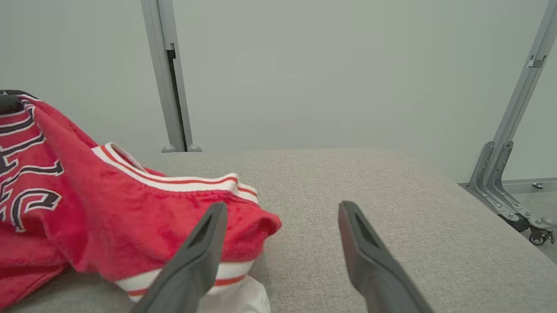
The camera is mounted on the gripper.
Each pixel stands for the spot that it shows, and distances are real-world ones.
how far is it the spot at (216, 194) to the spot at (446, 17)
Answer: 31.6 inches
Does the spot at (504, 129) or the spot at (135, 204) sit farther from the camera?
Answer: the spot at (504, 129)
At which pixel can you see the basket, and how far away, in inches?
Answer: I can't see the basket here.
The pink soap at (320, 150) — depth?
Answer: I don't see any pink soap in this image.
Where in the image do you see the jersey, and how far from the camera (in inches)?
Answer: (88, 207), 7.1 inches
